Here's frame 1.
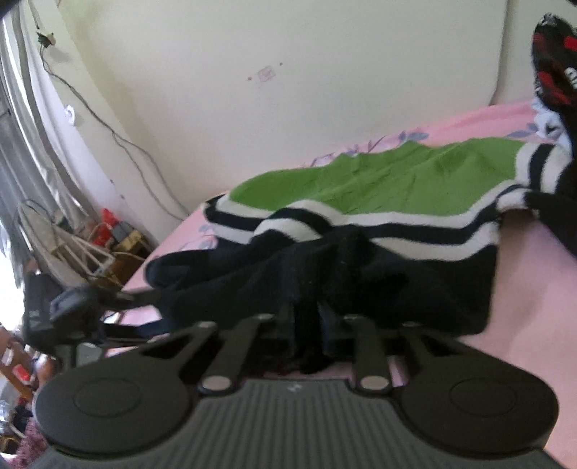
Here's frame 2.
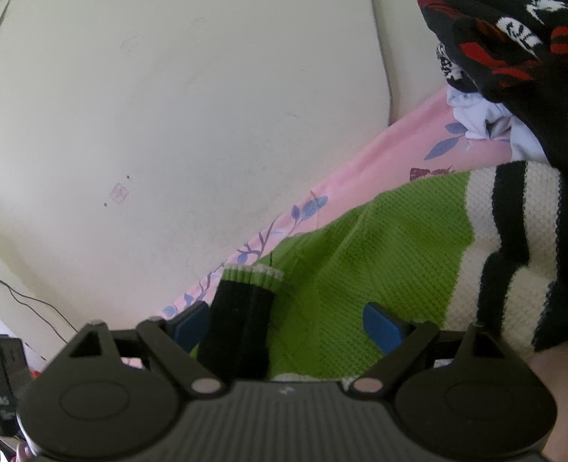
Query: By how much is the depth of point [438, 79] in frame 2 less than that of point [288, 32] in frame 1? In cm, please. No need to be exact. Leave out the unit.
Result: 9
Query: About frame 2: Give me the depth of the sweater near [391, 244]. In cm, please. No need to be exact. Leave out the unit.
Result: 17
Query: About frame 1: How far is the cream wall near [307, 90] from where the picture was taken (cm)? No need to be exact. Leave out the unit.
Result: 42
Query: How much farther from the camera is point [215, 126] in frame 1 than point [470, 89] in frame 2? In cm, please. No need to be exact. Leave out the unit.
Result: 39
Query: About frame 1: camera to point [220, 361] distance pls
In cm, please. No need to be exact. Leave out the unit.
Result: 6
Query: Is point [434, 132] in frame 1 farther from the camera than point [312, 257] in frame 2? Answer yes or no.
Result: yes
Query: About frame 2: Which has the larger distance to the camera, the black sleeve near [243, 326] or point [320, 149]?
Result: point [320, 149]
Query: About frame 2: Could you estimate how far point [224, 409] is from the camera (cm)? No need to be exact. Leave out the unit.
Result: 5
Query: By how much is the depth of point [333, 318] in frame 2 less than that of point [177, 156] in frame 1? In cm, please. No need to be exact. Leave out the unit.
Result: 50
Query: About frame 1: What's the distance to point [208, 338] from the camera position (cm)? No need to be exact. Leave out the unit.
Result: 8
